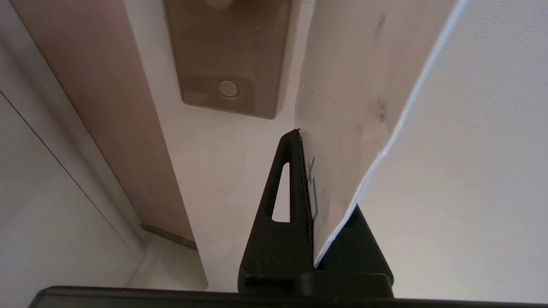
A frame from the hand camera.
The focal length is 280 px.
Does the spot at pixel <416, 270> appear closer to the camera than the spot at pixel <77, 153> in this picture?
Yes.
Would you say the spot at pixel <30, 215> or the spot at pixel <442, 155> is farther from the camera? Answer in a sentence.
Of the two, the spot at pixel <30, 215> and the spot at pixel <442, 155>, the farther is the spot at pixel <30, 215>.
What's the depth of the spot at pixel <105, 105> in this frame in centimeters? Answer in a sentence.
Measured from the camera, the spot at pixel <105, 105> is 51.9 cm away.
How far back from the lens is the spot at pixel <534, 83> in centimeters? Answer in a sentence.
The distance between the lens and the spot at pixel <534, 83> is 14.9 cm.
